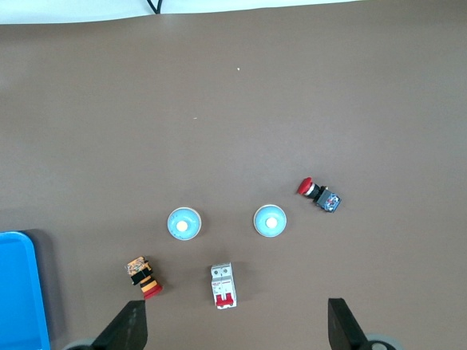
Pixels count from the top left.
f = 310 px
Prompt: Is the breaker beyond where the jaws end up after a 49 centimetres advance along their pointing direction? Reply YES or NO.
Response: NO

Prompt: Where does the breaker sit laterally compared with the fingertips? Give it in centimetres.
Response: 5 centimetres to the left

